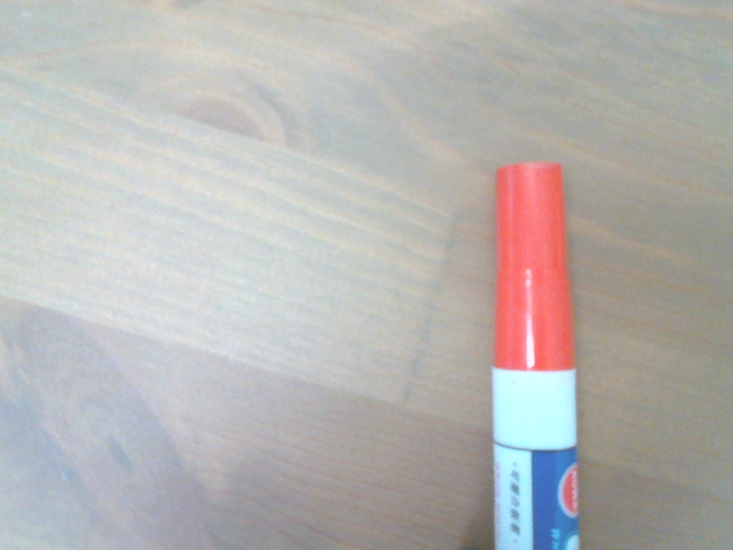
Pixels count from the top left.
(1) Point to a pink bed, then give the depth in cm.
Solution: I can't find the pink bed in this picture.
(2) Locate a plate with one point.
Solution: I can't answer that: there isn't a plate in the photo.
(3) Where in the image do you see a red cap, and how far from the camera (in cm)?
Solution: (528, 265), 14 cm
